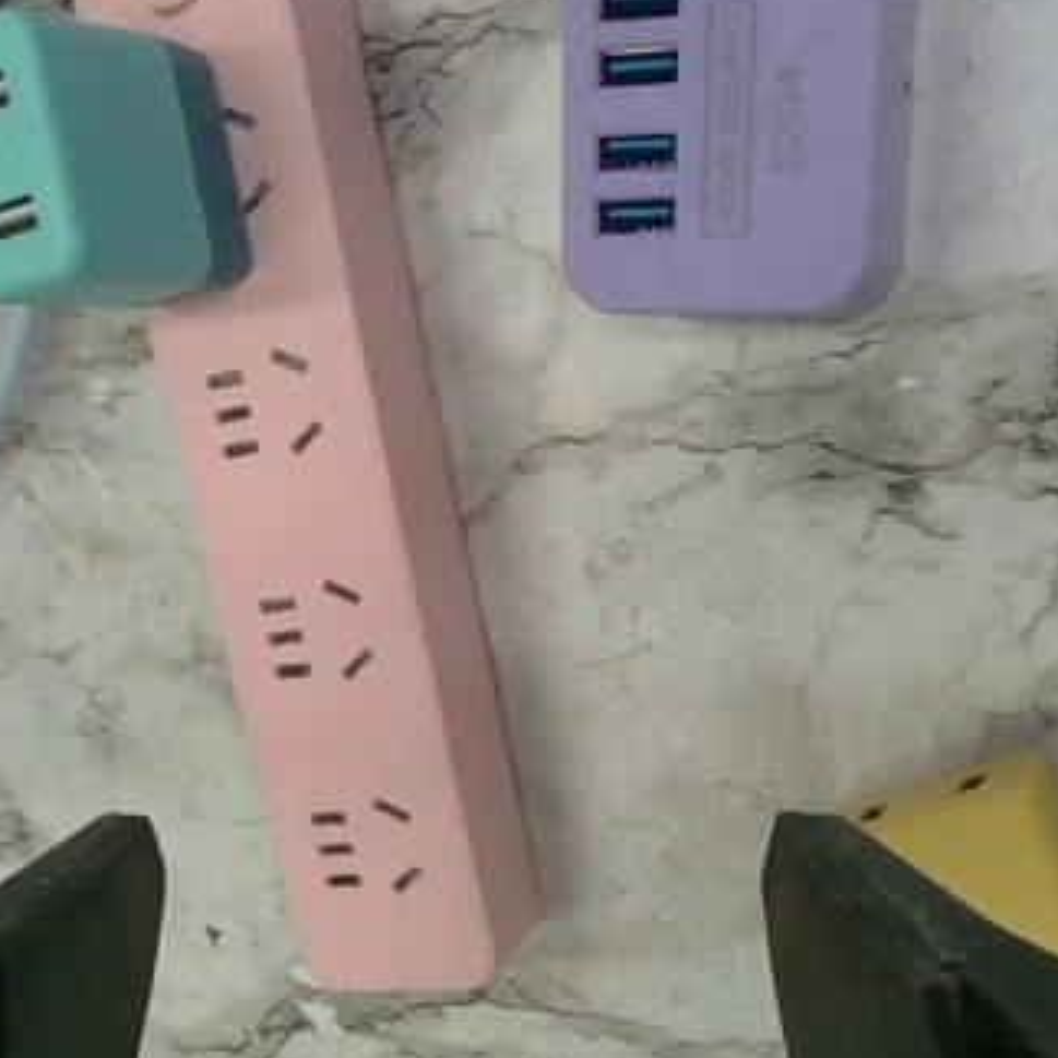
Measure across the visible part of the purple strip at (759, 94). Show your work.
Physical size ≈ 5.1 cm
Endpoints: (565, 94), (905, 94)
Size in the image = 905 - 565 = 340 px
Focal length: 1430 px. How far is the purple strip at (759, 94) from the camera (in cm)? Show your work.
Distance from the camera = focal length · physical size / size in the image = 1430 · 5.1 / 340 = 21.4 cm
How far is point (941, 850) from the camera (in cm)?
23.0
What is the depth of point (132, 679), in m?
0.32
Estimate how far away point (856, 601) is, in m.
0.25
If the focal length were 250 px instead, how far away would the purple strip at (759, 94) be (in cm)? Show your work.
Distance from the camera = focal length · physical size / size in the image = 250 · 5.1 / 340 = 3.8 cm
